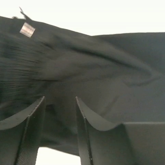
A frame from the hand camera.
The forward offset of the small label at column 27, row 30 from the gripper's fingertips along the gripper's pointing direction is 12 cm.
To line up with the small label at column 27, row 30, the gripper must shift left.
